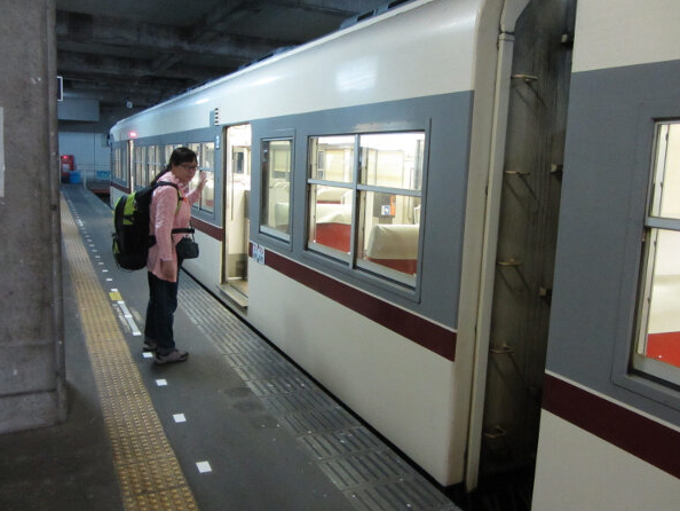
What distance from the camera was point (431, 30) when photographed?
3192 millimetres

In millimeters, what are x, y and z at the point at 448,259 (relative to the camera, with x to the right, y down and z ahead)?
(563, 21, 3096)

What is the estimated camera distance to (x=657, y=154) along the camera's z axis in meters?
2.15

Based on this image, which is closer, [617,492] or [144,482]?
[617,492]

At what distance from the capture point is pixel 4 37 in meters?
3.30

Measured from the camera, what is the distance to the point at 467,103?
291 centimetres

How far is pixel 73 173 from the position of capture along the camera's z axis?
101 ft

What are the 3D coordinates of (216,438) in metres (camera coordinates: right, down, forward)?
(-0.77, 1.14, 3.75)

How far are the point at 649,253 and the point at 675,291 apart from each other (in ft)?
1.47

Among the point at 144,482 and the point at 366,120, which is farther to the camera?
the point at 366,120

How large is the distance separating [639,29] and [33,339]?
3555 mm

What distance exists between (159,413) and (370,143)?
2.28 meters

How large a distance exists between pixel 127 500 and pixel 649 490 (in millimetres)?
2372

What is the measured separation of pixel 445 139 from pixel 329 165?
1.54 m

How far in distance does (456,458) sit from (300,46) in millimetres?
3483

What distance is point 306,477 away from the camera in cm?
334

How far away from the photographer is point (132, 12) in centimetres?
1087

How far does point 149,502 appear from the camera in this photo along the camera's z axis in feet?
9.83

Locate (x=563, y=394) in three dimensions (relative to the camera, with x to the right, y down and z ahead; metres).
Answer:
(0.95, 0.59, 2.52)

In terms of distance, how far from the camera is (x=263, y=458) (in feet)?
11.6

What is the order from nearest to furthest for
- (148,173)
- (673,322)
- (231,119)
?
(673,322)
(231,119)
(148,173)

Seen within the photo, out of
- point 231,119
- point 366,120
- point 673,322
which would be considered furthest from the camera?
point 231,119
